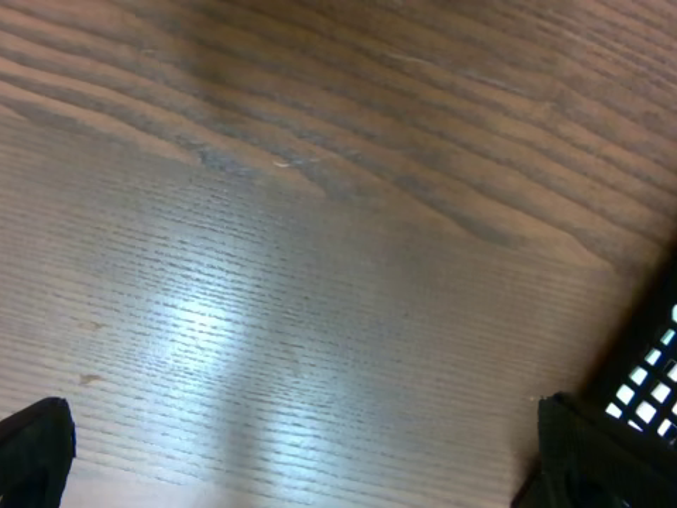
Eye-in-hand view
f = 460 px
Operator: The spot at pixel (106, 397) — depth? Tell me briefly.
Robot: Close to 0.234 metres.
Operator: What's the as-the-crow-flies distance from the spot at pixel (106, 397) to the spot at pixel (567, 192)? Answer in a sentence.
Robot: I get 0.259 metres.
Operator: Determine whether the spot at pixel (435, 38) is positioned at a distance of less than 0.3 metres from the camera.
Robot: yes
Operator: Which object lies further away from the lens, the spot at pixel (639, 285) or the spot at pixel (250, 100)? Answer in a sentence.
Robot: The spot at pixel (639, 285) is further.
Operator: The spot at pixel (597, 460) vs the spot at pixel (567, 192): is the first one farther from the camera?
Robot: no
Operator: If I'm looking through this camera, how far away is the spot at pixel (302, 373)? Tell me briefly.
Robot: 0.245 metres from the camera.
